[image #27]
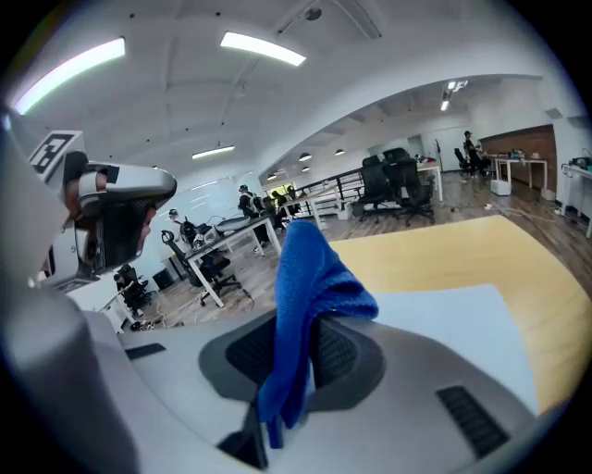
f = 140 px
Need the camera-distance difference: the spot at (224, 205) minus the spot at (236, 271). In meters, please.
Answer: 2.11 m, approximately.
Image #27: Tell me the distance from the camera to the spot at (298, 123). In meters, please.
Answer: The camera is 3.06 m from the spot at (298, 123).
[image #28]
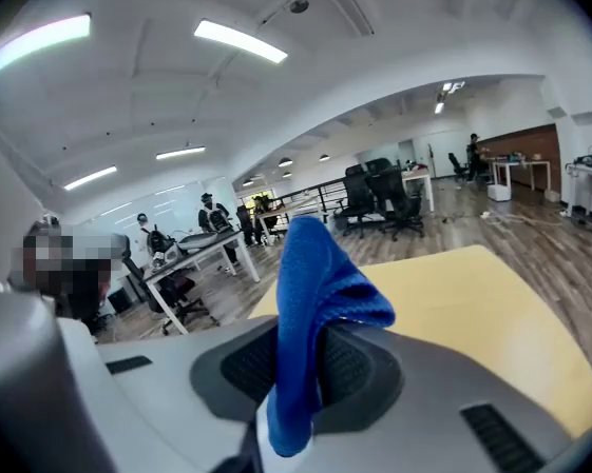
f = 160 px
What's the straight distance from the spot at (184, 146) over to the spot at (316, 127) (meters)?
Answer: My estimate is 3.95 m.
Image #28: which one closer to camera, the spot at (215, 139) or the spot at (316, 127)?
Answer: The spot at (316, 127) is closer.
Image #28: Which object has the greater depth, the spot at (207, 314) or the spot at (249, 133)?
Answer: Probably the spot at (249, 133).
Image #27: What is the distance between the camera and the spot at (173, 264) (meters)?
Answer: It's about 3.32 m away.
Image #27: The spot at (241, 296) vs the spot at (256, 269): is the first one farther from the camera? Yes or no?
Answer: No
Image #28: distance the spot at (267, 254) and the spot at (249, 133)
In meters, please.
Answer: roughly 3.43 m
